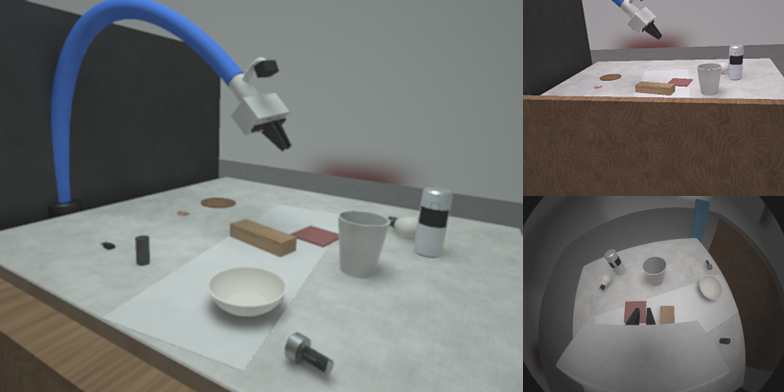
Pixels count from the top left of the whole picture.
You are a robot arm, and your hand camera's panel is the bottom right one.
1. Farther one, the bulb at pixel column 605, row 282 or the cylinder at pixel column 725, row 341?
the bulb
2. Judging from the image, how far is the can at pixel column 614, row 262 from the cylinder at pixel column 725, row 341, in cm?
approximately 52.2 centimeters
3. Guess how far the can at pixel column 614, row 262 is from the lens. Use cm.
approximately 33.5 centimeters
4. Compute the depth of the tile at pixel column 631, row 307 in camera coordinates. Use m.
approximately 0.343 meters
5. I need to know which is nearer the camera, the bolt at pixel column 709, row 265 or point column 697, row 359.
point column 697, row 359
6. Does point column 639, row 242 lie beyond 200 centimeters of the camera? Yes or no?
no
